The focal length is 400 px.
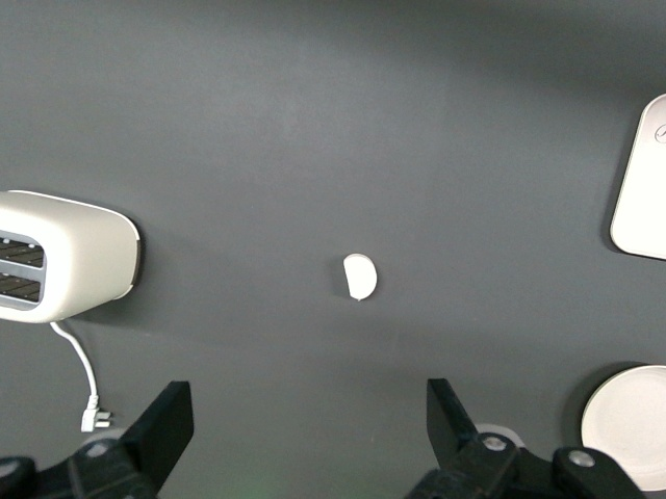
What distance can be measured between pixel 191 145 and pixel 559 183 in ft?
1.738

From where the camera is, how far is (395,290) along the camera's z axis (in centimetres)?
60.2

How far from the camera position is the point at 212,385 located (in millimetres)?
637

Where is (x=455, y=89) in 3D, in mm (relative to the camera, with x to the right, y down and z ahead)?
(165, -228, 557)

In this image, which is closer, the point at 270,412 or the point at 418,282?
the point at 418,282

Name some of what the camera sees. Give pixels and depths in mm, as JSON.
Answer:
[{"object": "toaster", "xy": [62, 254], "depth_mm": 450}]

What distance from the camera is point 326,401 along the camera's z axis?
63.2 centimetres

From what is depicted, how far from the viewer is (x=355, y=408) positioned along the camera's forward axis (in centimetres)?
63.1

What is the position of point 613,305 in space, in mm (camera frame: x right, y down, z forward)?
(409, 76, 590)

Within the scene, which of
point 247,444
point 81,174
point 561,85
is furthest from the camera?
point 247,444

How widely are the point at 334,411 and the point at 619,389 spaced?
43.1cm

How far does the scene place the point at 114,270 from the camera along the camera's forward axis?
1.776 ft

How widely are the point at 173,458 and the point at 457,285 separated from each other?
0.518m

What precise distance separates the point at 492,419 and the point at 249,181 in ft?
1.707

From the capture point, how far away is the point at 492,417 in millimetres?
623

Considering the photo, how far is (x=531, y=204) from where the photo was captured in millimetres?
574

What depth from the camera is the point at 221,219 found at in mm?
598

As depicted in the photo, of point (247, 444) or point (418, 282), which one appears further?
point (247, 444)
